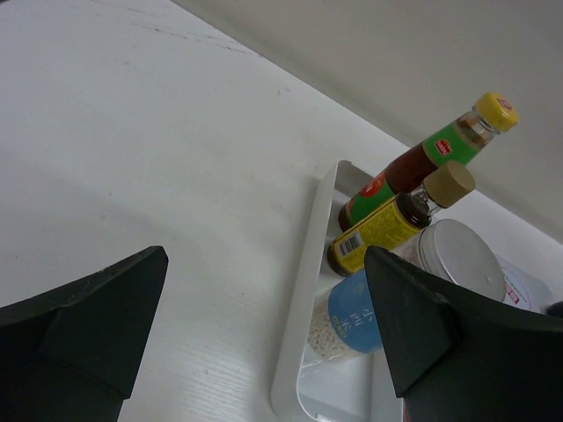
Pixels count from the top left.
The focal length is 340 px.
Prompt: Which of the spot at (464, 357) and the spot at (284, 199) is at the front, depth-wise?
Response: spot at (464, 357)

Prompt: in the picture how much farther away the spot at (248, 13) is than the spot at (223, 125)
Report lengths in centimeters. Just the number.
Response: 11.8

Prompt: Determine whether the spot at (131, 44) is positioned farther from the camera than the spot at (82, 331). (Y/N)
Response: Y

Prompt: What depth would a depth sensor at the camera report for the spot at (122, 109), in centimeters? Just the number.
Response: 34.3

